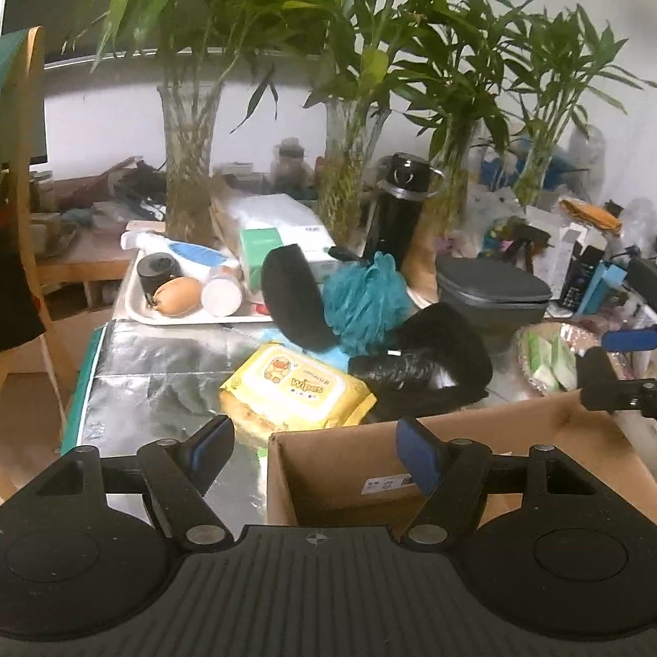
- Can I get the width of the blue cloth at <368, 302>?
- Best guess: 99 mm.
